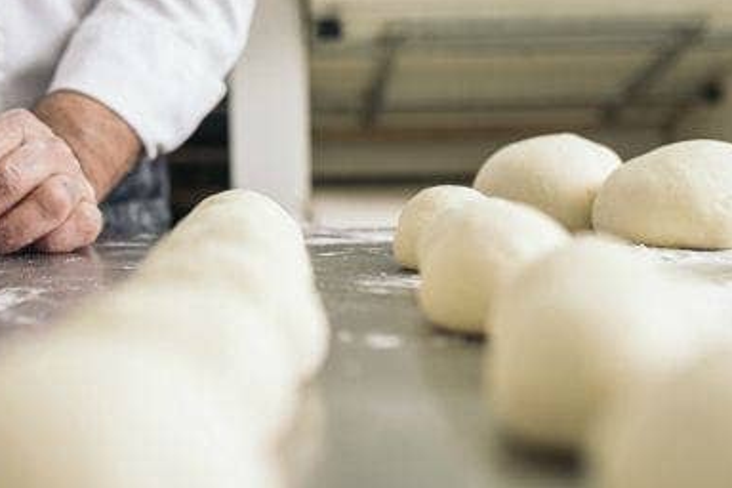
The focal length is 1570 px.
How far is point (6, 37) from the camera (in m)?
1.276
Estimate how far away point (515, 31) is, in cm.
168.3
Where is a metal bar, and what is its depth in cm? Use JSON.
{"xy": [538, 46], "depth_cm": 172.0}
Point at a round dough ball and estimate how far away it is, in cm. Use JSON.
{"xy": [586, 338], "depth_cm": 69.8}
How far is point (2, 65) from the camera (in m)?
1.277
